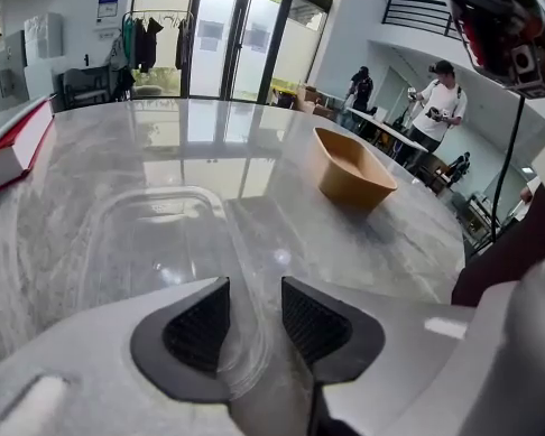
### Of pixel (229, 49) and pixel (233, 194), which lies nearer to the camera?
pixel (233, 194)

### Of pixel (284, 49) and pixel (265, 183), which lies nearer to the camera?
pixel (265, 183)

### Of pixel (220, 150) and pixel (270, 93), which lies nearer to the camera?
pixel (220, 150)

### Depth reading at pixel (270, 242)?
5.8 inches

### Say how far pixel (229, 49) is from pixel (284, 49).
43.8 inches

